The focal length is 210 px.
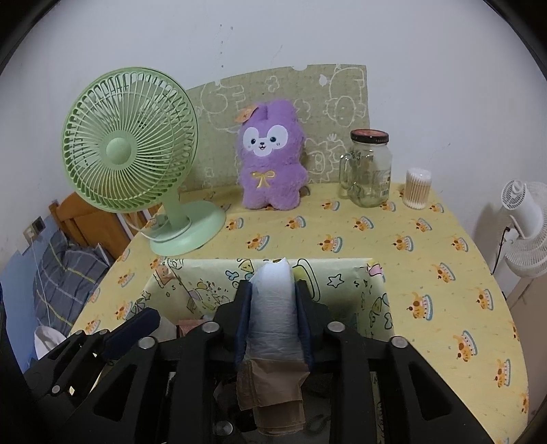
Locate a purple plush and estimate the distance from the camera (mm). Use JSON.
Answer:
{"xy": [272, 154], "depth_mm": 363}

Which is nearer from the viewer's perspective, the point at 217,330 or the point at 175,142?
the point at 217,330

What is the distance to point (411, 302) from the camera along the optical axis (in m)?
0.204

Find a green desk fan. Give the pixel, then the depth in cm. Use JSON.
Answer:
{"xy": [126, 147], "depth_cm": 19.6}

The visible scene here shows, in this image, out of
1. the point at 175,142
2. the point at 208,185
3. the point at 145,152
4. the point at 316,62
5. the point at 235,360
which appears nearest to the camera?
the point at 235,360

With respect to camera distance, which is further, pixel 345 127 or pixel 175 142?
pixel 345 127

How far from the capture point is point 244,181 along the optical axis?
0.404 meters

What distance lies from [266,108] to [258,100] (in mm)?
35

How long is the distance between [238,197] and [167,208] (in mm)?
170

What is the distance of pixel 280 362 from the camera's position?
0.083m

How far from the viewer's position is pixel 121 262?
35.7 cm

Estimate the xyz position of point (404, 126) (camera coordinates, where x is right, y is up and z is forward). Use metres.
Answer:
(0.296, 0.240, 0.358)

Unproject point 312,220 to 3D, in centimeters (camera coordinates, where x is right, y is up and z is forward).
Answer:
(7.1, 2.5, 36.9)

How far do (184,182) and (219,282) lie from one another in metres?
0.452

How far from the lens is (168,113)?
21.6cm

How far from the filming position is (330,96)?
357 millimetres

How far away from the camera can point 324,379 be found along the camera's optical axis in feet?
0.407

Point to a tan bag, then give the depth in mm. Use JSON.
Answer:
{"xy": [273, 386], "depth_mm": 75}

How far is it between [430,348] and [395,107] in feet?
1.474

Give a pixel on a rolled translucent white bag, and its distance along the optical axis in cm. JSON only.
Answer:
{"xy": [273, 301], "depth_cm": 10.3}

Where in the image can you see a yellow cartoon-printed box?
(266, 262)

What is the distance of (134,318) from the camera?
11.3cm
